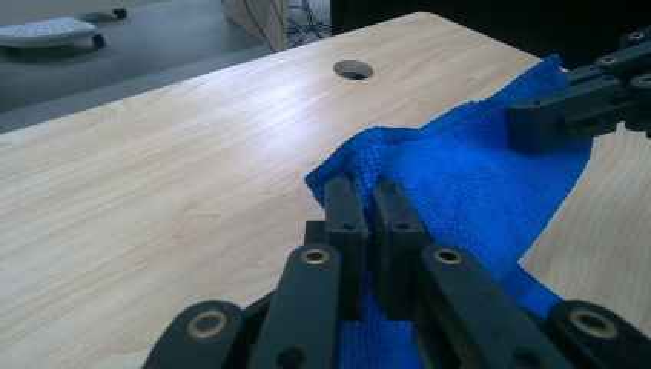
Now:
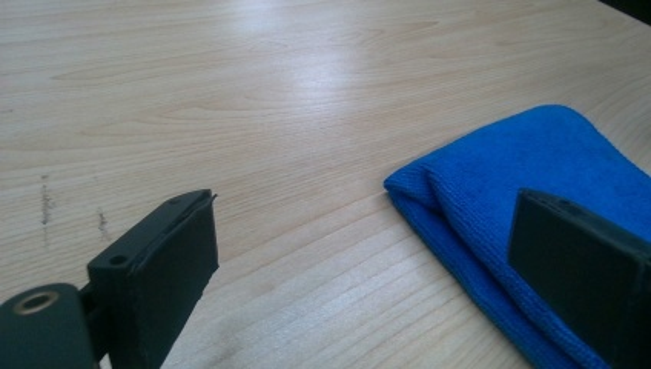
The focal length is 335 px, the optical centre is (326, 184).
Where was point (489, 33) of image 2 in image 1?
hidden
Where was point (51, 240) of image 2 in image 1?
out of view
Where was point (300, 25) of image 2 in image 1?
[232, 178]
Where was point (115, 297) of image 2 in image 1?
on the gripper
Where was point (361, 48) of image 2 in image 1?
[301, 196]
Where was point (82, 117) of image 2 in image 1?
out of view
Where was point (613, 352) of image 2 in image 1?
on the gripper
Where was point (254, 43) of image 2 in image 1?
[181, 223]
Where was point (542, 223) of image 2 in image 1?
on the gripper
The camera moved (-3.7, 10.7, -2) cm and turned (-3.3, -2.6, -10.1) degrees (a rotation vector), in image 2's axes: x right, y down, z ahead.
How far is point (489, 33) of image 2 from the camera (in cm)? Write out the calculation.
Same point in image 1: hidden, so can't triangulate
Depth ≈ 34.2 cm
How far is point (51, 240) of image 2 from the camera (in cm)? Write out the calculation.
Same point in image 1: out of view, so can't triangulate
Depth ≈ 14.1 cm
